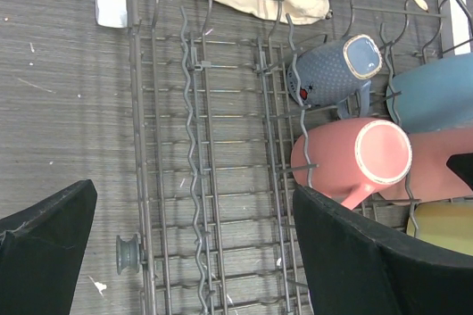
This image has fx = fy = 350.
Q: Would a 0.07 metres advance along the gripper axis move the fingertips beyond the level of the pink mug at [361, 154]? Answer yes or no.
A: no
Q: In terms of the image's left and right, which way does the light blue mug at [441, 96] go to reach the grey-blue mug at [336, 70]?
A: left
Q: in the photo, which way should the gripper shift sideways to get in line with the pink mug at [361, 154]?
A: right
